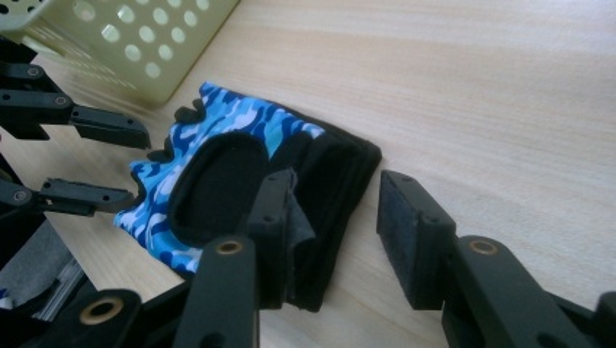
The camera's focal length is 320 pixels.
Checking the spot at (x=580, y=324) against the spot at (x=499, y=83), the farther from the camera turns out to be the spot at (x=499, y=83).
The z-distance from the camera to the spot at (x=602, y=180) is 9.8 centimeters.
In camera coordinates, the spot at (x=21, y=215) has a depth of 15.1 centimeters.
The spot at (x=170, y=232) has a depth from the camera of 11.4 centimeters.
